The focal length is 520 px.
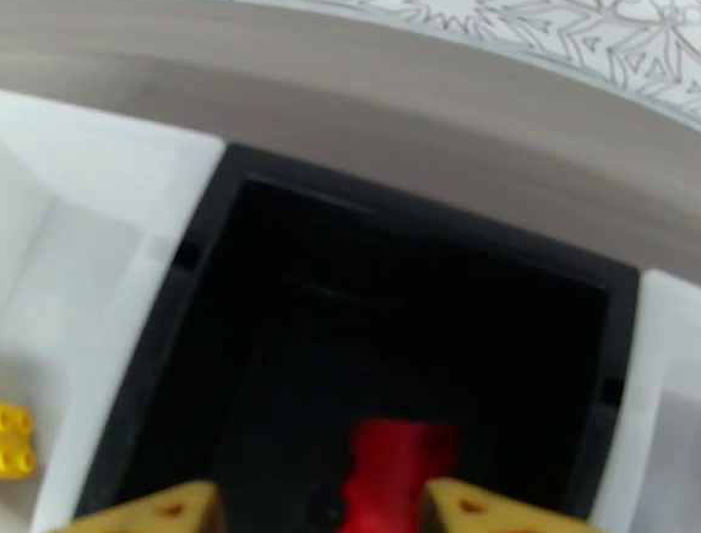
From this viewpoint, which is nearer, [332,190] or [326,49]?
[332,190]

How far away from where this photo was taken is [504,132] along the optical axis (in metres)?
0.230

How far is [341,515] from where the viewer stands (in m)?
0.171

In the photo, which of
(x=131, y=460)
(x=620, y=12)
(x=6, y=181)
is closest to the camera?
(x=131, y=460)

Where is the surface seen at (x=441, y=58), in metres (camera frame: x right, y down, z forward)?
(0.048, -0.107, 0.246)

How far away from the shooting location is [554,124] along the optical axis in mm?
232

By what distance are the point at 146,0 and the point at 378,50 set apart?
0.152m

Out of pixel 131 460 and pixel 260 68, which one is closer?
pixel 131 460

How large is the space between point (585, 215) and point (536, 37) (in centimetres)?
11.7

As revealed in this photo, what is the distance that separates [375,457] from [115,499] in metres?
0.081

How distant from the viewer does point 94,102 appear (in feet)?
0.784

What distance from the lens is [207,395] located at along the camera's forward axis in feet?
0.486

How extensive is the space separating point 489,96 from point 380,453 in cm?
17.6

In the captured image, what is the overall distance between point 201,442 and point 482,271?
0.336ft

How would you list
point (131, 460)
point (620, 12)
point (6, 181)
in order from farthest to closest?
1. point (620, 12)
2. point (6, 181)
3. point (131, 460)

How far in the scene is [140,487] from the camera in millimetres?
115

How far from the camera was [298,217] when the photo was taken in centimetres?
13.9

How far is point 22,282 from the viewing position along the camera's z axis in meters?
0.201

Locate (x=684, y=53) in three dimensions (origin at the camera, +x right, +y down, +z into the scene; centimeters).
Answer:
(19.2, -11.8, 22.1)

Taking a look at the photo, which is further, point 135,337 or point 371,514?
point 371,514

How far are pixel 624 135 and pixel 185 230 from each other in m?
0.221

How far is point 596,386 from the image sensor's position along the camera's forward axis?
0.367ft

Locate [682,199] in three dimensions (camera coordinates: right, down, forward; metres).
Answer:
(0.171, -0.033, 0.218)
